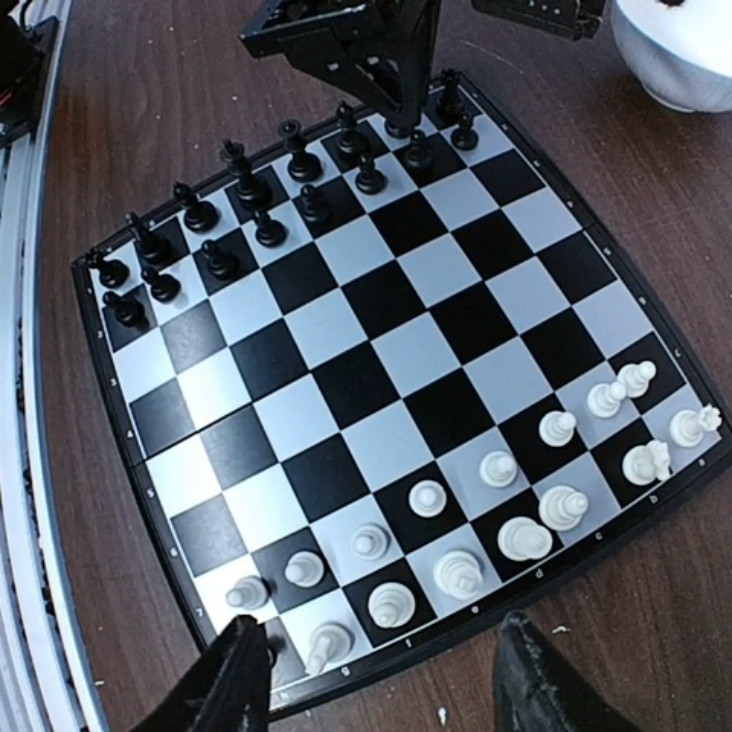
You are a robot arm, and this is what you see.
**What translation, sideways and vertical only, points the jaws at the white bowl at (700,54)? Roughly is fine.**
right 24 centimeters and up 18 centimeters

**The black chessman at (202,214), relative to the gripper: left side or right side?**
left

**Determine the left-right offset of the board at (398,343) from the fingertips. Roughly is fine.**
right 1 centimeter

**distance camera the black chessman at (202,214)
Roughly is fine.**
27 centimeters

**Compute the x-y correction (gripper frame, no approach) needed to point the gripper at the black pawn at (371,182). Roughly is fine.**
left 0 centimeters and up 7 centimeters

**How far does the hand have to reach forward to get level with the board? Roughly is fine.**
16 centimeters

